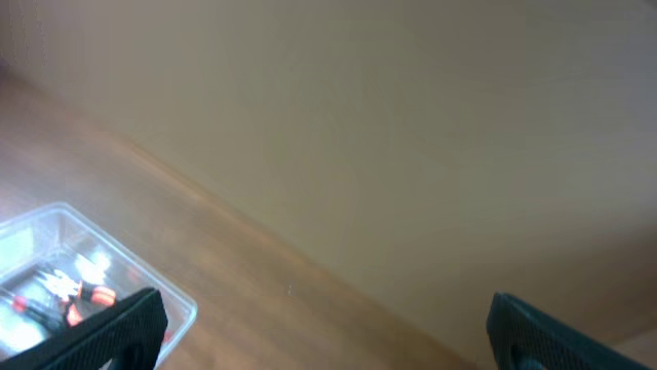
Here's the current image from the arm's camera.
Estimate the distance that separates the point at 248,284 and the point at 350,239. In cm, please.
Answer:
Roughly 24.9 cm.
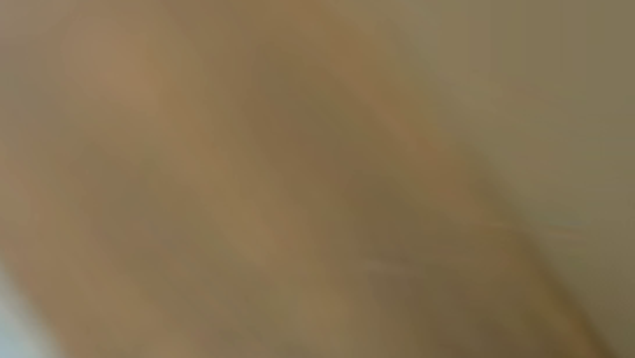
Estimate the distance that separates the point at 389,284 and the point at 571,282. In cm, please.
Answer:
Roughly 15.9 cm.
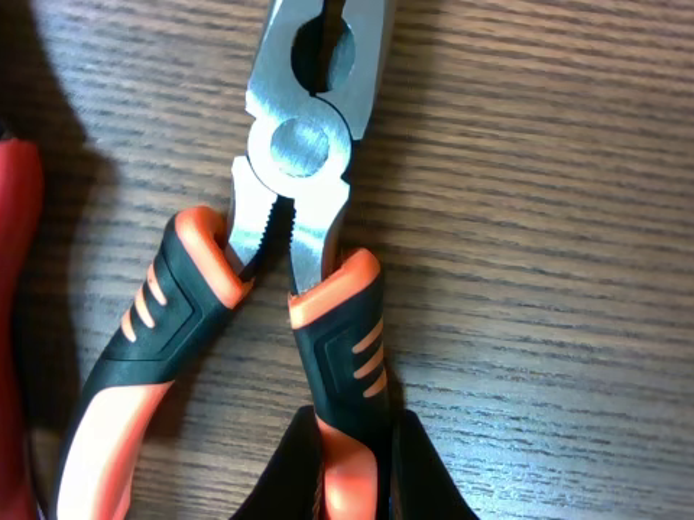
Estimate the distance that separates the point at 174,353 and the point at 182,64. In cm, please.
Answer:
Roughly 5.2 cm.
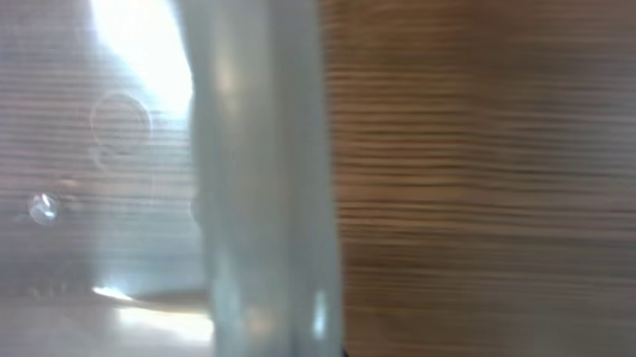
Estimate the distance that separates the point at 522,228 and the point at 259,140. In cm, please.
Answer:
Roughly 9.2 cm.
